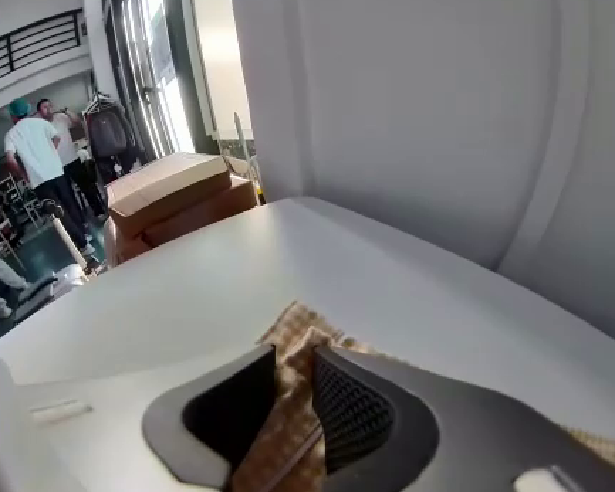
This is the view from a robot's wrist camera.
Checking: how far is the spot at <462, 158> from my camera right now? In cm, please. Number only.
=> 16.4
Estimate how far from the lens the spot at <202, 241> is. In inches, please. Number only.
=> 8.8
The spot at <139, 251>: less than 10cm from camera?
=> no
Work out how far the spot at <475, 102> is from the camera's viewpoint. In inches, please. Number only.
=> 5.3
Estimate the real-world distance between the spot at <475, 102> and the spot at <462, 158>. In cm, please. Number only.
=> 4.9
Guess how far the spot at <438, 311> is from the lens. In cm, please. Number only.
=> 13.4
